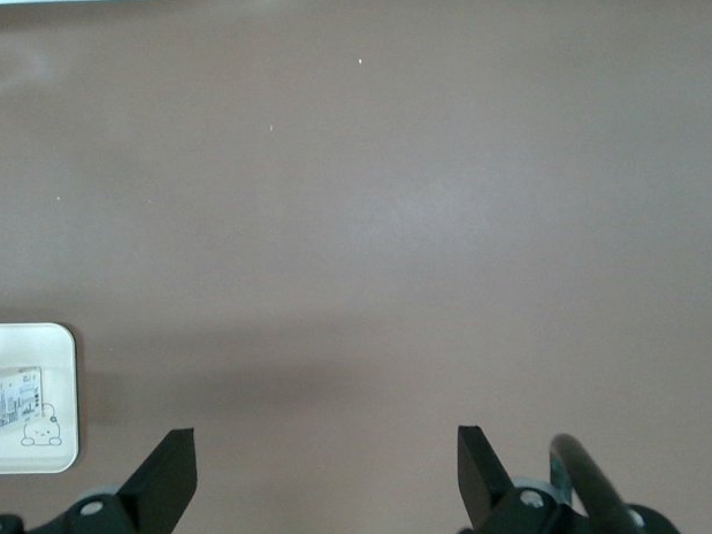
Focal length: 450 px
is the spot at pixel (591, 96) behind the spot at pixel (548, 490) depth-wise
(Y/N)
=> Y
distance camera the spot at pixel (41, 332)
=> 0.642 m
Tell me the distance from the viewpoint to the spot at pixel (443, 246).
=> 0.632 m
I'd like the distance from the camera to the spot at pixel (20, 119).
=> 0.642 m
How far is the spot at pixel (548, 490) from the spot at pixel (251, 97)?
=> 0.631 m
